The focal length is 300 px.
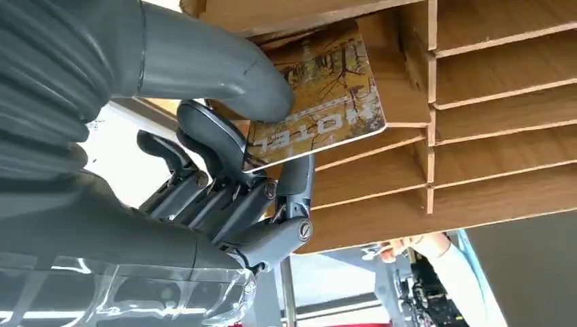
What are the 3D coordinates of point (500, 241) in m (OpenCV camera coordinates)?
(0.197, 0.070, 0.271)

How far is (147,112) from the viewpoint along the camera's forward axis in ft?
0.830

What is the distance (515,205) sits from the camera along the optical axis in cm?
19.1

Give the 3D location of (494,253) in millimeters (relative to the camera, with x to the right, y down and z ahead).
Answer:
(188, 80, 267)

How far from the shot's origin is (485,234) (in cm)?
28.2

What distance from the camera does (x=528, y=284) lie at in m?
0.237

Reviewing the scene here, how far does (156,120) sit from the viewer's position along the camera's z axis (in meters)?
0.259

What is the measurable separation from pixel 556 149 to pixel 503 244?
131mm

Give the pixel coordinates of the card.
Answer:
(320,95)

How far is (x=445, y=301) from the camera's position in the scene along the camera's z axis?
1.854 metres

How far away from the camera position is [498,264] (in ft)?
0.847

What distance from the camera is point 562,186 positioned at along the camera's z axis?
0.614ft
